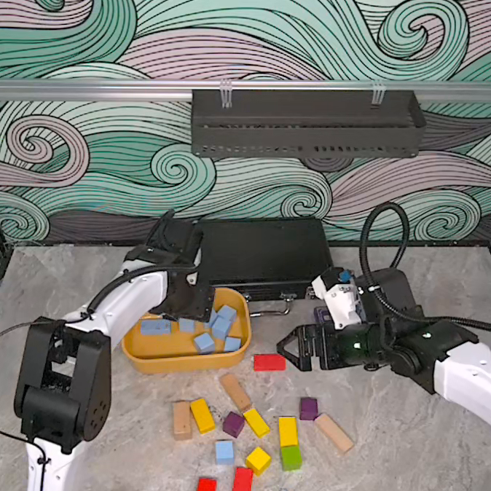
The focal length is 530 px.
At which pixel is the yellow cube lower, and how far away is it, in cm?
(258, 460), 88.4 cm
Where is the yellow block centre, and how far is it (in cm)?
(254, 421), 94.2 cm
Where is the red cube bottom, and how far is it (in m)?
(206, 489), 0.867 m
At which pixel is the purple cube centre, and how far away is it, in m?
(234, 423), 0.931 m
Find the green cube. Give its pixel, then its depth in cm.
(292, 459), 90.8 cm
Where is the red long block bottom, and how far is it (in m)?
(242, 476), 0.886 m
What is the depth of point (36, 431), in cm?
60.6
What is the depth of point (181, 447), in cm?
92.2
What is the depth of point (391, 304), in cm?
65.5
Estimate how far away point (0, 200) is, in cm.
118.2
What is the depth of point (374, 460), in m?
0.908
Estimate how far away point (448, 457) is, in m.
0.914
